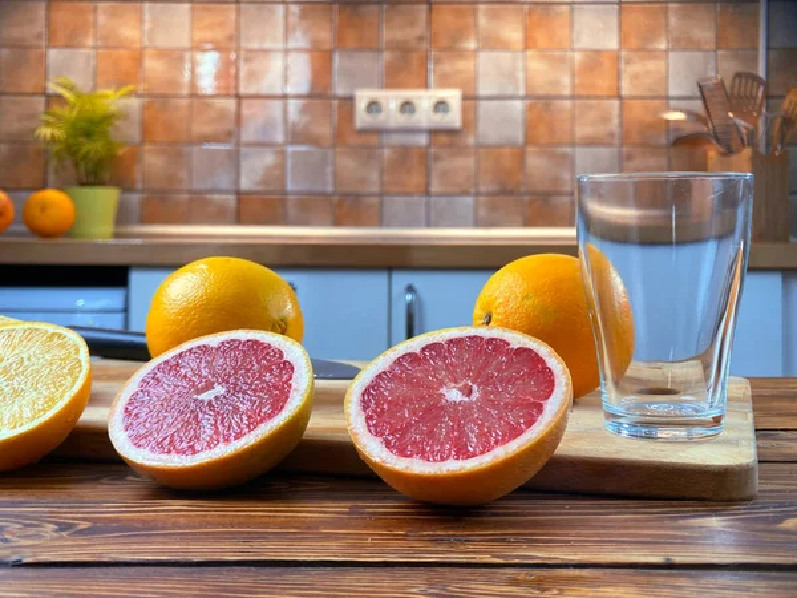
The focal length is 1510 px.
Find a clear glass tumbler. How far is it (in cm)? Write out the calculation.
Location: (664, 295)
Edges: (662, 436), (664, 173)
Size in pixels = √((664 - 662)² + (436 - 173)²) = 263 px
Physical size ≈ 13.5 cm
Distance = focal length × physical size / size in pixels = 1510 × 13.5 / 263 = 77.5 cm
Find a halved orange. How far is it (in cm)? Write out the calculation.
Location: (461, 412)
Edges: (350, 433), (570, 394)
Size in pixels = √((570 - 350)² + (433 - 394)²) = 223 px
Physical size ≈ 10.9 cm
Distance = focal length × physical size / size in pixels = 1510 × 10.9 / 223 = 73.8 cm
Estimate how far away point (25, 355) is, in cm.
82.8
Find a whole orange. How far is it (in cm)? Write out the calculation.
Location: (558, 312)
Edges: (493, 275), (632, 354)
Size in pixels = √((632 - 493)² + (354 - 275)²) = 160 px
Physical size ≈ 9.4 cm
Distance = focal length × physical size / size in pixels = 1510 × 9.4 / 160 = 88.7 cm
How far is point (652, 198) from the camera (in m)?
0.76
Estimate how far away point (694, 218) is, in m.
0.76
